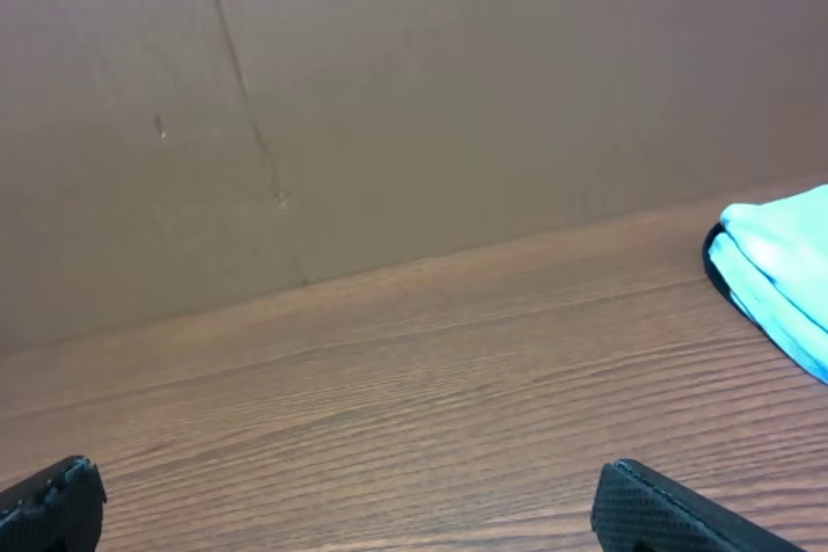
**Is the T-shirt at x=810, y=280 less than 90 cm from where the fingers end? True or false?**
True.

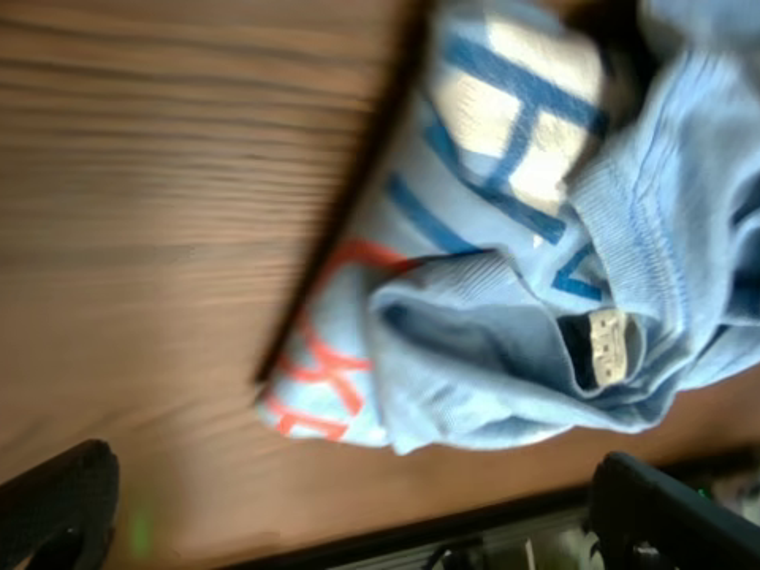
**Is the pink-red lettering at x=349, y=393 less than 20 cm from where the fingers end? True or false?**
True.

